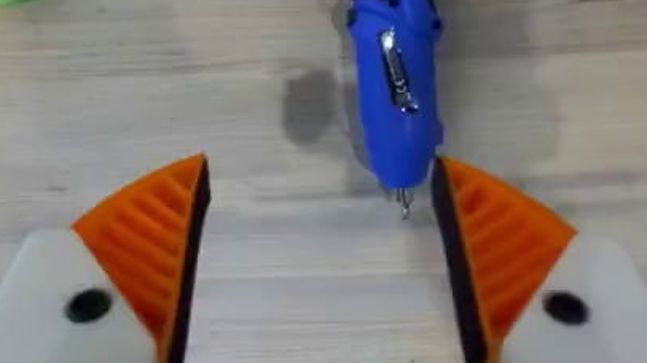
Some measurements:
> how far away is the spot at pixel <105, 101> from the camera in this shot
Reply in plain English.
38.6 centimeters from the camera.
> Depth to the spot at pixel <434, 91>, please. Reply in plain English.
I'd say 34.2 centimeters.
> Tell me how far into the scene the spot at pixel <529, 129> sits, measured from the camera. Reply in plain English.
I'd estimate 37.7 centimeters.
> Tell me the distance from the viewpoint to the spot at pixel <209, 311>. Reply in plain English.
That's 42.6 centimeters.
